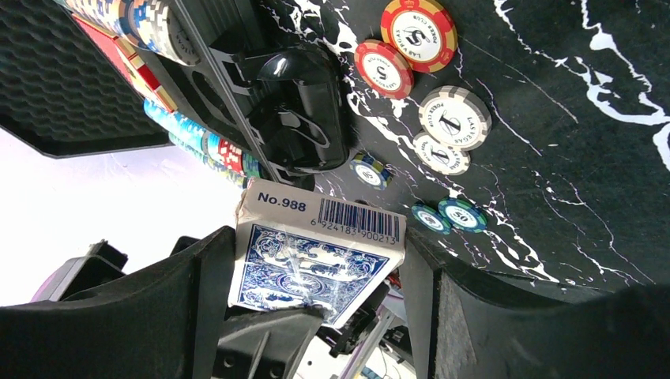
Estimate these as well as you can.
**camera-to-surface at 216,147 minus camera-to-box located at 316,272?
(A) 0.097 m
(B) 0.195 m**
B

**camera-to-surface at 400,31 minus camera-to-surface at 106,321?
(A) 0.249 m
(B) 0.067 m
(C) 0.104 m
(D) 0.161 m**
C

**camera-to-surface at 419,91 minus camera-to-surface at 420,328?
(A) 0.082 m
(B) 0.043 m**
A

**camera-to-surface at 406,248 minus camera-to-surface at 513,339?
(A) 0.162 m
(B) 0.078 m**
B

